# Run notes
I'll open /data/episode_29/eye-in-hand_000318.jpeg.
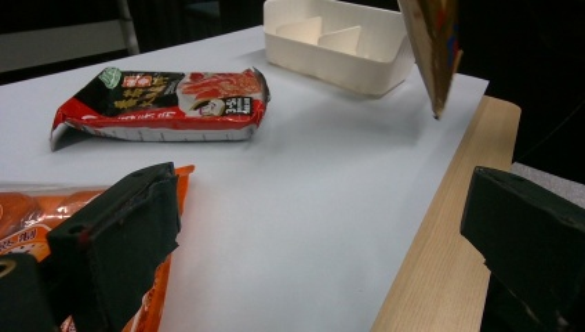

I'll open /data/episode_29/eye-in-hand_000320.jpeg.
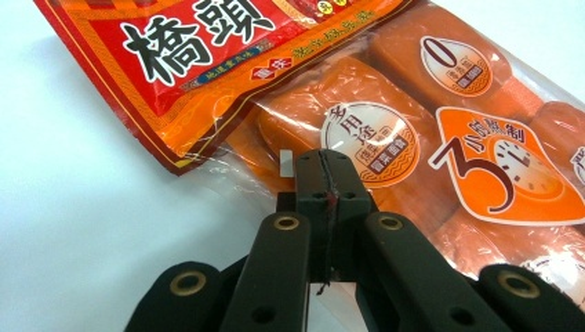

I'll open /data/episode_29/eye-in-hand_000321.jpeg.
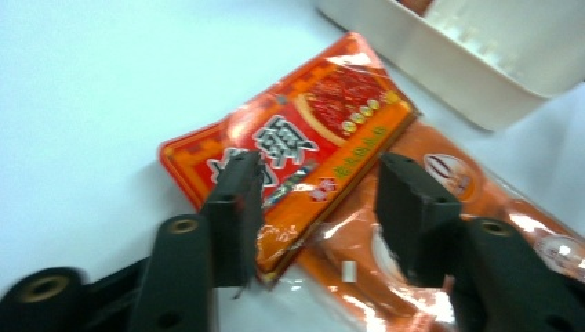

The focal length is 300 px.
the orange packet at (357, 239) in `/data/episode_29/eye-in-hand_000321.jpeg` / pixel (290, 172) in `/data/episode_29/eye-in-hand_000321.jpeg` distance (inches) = 2.1
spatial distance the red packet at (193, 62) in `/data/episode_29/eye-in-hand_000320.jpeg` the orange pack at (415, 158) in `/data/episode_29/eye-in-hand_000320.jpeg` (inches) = 3.4
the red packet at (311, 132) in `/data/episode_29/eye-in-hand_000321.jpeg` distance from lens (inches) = 7.5
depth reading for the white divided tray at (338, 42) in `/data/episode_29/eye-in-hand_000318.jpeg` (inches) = 18.3
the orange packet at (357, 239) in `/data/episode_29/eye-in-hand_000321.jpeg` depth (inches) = 6.1
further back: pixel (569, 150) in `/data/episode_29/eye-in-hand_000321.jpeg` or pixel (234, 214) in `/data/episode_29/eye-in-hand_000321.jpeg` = pixel (569, 150) in `/data/episode_29/eye-in-hand_000321.jpeg`
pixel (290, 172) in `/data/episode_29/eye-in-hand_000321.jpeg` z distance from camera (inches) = 6.8
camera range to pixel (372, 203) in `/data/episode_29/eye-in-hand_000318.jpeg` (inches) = 9.7
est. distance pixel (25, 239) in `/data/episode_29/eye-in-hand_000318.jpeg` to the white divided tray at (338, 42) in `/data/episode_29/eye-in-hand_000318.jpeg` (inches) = 17.3
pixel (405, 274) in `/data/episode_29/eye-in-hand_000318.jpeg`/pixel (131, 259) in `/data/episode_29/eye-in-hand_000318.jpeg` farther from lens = pixel (405, 274) in `/data/episode_29/eye-in-hand_000318.jpeg`
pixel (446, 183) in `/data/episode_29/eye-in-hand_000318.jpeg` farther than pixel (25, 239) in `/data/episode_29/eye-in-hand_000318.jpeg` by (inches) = 5.5
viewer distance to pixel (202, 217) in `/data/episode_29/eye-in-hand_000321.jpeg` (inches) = 2.9
